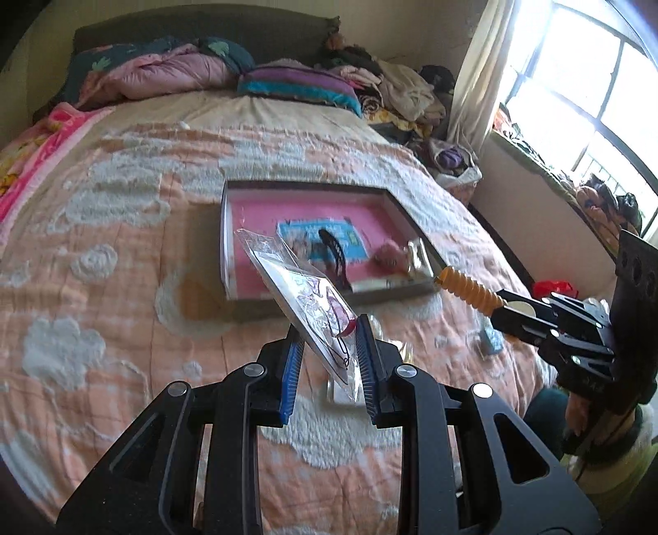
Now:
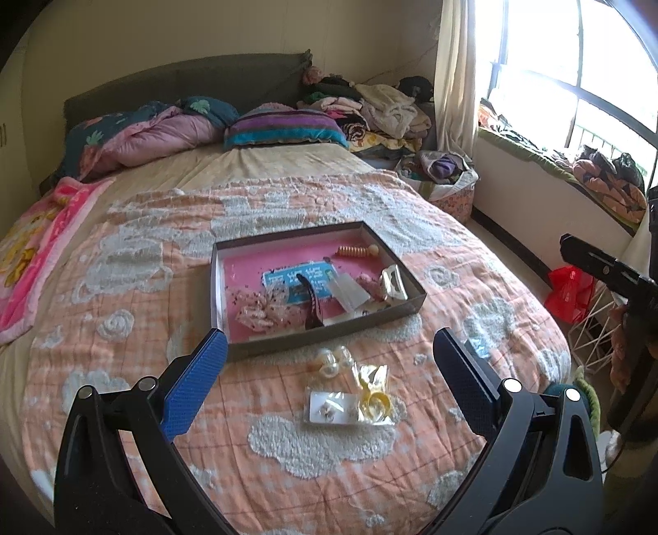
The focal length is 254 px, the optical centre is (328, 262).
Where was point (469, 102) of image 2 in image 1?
[488, 103]
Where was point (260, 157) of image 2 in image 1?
[274, 109]
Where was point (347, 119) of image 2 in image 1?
[363, 91]
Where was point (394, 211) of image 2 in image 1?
[411, 187]
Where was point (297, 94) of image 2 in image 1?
[317, 56]
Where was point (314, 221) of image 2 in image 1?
[332, 178]
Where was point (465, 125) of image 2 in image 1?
[479, 124]
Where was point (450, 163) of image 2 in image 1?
[458, 156]
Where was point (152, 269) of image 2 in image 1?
[146, 201]
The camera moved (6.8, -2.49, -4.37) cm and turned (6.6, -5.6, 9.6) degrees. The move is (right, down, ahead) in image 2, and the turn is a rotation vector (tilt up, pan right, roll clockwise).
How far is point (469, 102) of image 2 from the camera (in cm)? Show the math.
In image 1: (488, 103)
Lens distortion: too large to triangulate
Depth ≈ 133.3 cm
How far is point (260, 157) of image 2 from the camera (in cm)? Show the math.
In image 1: (274, 109)
Lens distortion: too large to triangulate
Depth ≈ 96.3 cm
